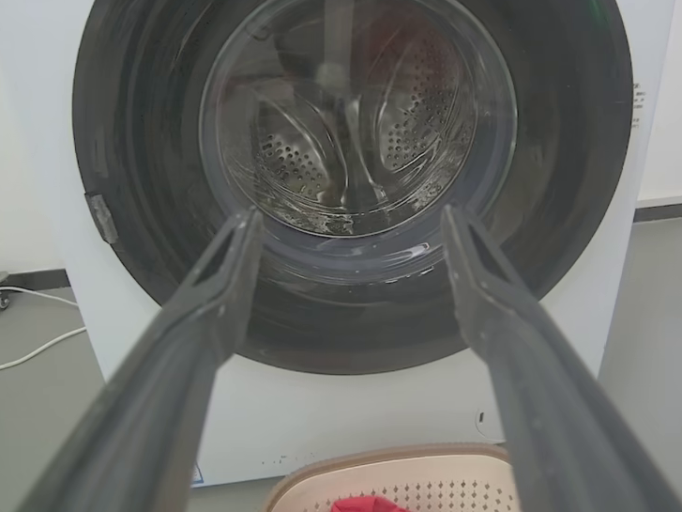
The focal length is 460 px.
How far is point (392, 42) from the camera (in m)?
0.443
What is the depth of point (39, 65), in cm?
38.0
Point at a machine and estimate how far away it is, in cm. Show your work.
Pixel: (341, 49)
Endpoints: (37, 176), (639, 176)
Apparent size = 639 - 37 = 602 px
Real size ≈ 59.2 cm
Distance = focal length * real size / apparent size = 460 * 59.2 / 602 = 45.2 cm
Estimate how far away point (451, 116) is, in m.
0.482
